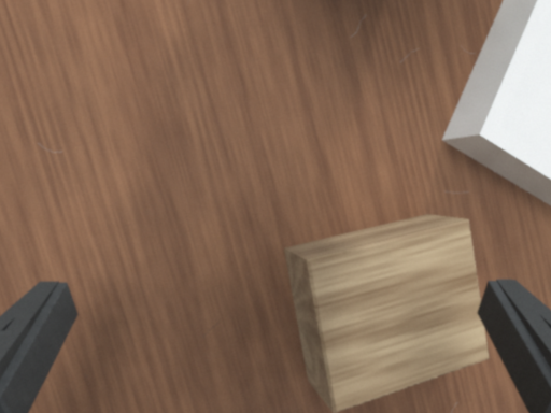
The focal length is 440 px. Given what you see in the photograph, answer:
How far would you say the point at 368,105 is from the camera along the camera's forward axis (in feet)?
0.538

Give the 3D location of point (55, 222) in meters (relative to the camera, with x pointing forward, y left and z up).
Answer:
(0.137, 0.069, -0.005)

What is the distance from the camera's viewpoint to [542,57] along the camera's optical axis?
0.593ft

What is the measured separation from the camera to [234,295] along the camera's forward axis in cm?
15.4

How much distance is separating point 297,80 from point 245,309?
84 millimetres

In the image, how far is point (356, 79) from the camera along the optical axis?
0.532 feet

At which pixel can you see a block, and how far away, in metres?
(386, 308), 0.142 metres

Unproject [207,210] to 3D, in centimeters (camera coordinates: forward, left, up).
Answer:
(15.0, 2.4, -0.1)

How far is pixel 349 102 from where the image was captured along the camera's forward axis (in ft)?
0.531

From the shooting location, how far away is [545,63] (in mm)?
181

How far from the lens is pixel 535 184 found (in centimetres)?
17.4

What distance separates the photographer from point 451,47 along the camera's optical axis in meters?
0.172
